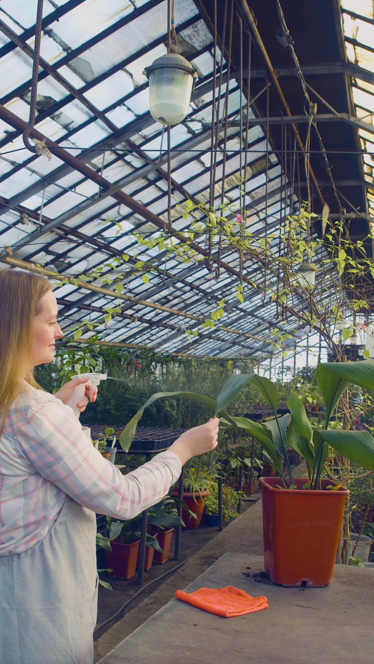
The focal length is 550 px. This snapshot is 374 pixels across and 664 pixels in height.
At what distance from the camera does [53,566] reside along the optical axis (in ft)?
2.91

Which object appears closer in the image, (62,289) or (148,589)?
(148,589)

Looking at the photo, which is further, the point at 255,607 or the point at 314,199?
the point at 314,199

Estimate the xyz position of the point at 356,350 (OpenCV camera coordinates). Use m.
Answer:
(3.01, 0.33, 9.69)

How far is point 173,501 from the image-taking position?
353 cm

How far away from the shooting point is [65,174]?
23.0 feet

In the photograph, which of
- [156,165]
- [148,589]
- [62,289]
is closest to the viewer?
[148,589]

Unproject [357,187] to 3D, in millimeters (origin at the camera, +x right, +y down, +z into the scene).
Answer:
(2706, -2287, 8664)

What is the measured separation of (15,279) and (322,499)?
2.92 ft

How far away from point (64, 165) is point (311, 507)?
6.41 m

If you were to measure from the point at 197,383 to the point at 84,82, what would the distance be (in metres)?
3.47

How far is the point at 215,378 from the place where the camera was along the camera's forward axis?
4976 millimetres

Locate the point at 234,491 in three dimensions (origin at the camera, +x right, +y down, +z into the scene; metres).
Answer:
(0.45, 1.50, 5.08)

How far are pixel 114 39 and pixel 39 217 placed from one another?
3.07m

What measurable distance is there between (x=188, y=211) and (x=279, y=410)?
12.7 ft

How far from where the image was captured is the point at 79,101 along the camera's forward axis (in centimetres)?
594

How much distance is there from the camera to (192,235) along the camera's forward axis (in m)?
2.41

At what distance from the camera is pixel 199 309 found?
54.5 ft

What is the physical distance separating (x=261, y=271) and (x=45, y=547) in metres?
2.14

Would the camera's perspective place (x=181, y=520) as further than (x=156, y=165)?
No

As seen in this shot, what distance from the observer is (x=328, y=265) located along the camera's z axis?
127 inches

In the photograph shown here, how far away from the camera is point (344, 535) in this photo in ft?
6.79

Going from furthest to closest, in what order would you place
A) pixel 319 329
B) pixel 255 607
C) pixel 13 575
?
pixel 319 329 → pixel 255 607 → pixel 13 575
